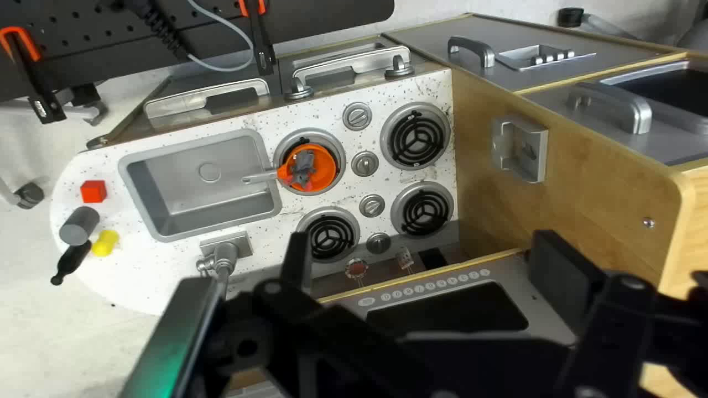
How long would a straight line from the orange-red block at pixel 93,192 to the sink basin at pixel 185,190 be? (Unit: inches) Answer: That's roughly 6.5 in.
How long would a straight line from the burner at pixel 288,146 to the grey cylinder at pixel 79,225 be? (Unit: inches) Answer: That's roughly 14.4 in.
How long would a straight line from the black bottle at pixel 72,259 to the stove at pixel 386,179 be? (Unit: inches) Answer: That's roughly 22.5 in.
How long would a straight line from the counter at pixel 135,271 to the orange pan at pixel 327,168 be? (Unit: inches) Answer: That's roughly 16.9 in.
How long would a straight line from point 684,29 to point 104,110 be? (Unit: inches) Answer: That's roughly 69.6 in.
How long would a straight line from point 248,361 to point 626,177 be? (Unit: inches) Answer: That's roughly 15.2 in.
